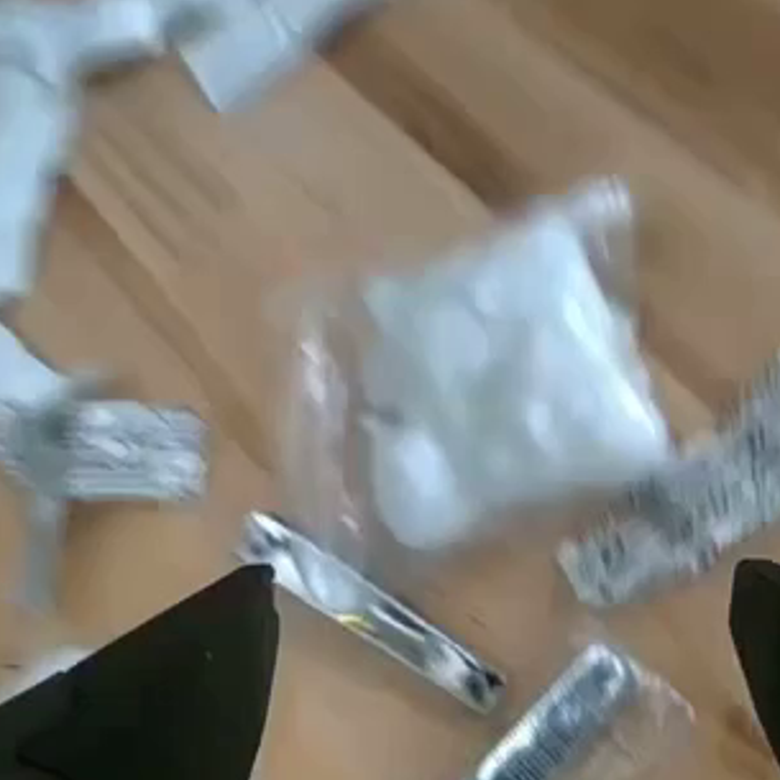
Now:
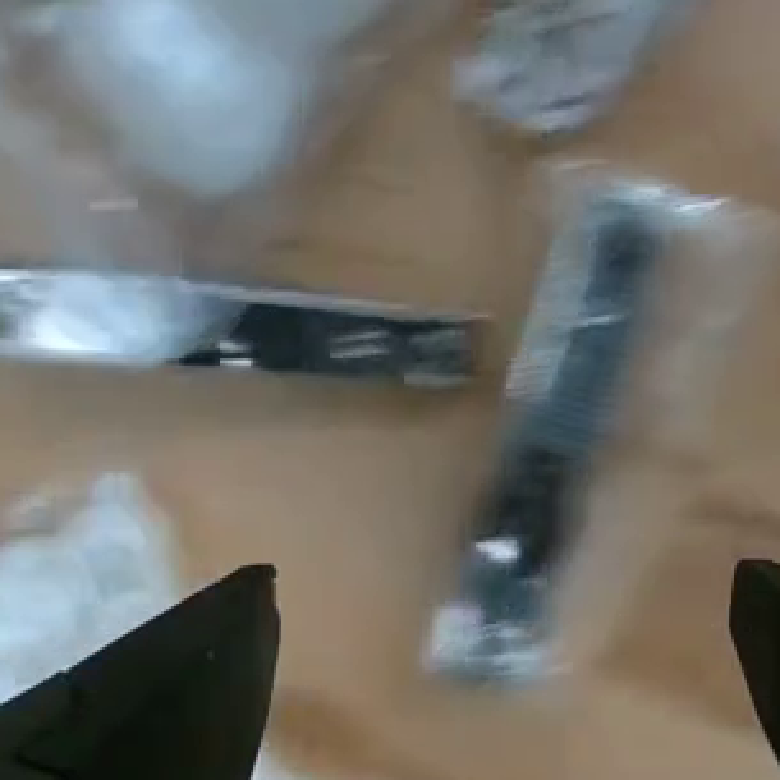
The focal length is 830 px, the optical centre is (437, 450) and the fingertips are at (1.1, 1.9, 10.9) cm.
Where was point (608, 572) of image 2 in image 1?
out of view
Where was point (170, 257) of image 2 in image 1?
[363, 562]
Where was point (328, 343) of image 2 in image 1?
[422, 651]
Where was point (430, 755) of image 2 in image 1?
out of view
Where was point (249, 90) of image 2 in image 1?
[447, 506]
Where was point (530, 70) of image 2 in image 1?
[591, 564]
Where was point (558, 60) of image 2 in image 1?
[603, 565]
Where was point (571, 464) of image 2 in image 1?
out of view
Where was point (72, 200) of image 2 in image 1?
[334, 510]
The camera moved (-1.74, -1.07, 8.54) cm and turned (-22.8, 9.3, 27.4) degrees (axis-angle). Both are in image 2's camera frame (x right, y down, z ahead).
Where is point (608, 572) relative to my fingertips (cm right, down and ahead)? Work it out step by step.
Same point in image 1: out of view, so can't triangulate
Depth by eye ≈ 14.1 cm
Right of the camera = (x − centre x) × depth / focal length = (608 − 437) × 14.1 / 830 = 2.9 cm
Down from the camera = (y − centre y) × depth / focal length = (572 − 450) × 14.1 / 830 = 2.1 cm
Offset = (right, down, depth) − fingertips = (2.9, 2.1, 14.1) − (1.1, 1.9, 10.9) = (1.8, 0.2, 3.2) cm
If I closed now, would that point be between the fingertips? no
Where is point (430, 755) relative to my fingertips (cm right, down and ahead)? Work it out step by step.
Same point in image 1: out of view, so can't triangulate
Depth by eye ≈ 16.0 cm
Right of the camera = (x − centre x) × depth / focal length = (430 − 437) × 16.0 / 830 = -0.1 cm
Down from the camera = (y − centre y) × depth / focal length = (755 − 450) × 16.0 / 830 = 5.9 cm
Offset = (right, down, depth) − fingertips = (-0.1, 5.9, 16.0) − (1.1, 1.9, 10.9) = (-1.2, 4.0, 5.1) cm
If I closed now, would that point be between the fingertips? no
